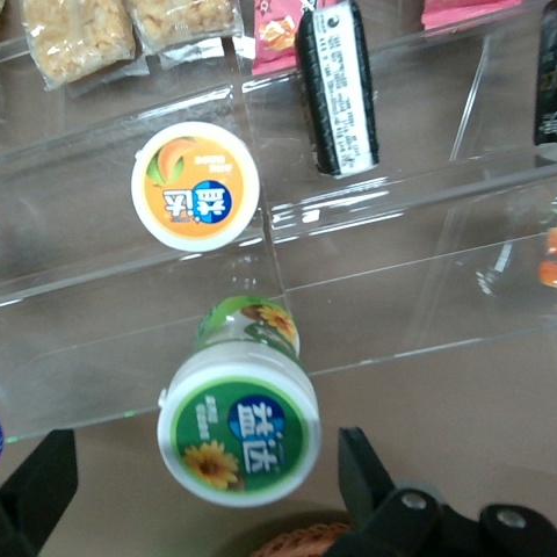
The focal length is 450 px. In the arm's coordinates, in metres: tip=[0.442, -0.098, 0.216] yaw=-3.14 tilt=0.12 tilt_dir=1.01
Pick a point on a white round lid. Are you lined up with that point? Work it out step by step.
White round lid: pixel (237, 428)
Going straight down, the gripper lands at: (211, 432)
Offset right in the picture ≈ 0.010 m
Offset up in the picture ≈ 0.007 m
Picture right, in the arm's axes = (cos(yaw), sin(yaw)) = (cos(-3.14), sin(-3.14)) = (-1.000, -0.002)
Picture up, in the arm's axes = (-sin(yaw), cos(yaw)) = (0.002, -1.000)
Move = offset right × picture right + offset up × picture up = 0.010 × (-1.000, -0.002) + 0.007 × (0.002, -1.000) = (-0.010, -0.007) m
Target = tip + move = (0.442, -0.098) + (-0.010, -0.007) = (0.432, -0.105) m
Distance to move = √((-0.010)² + (-0.007)²) = 0.012 m
Lined up (within 0.02 m)? 0.012 < 0.02, so yes
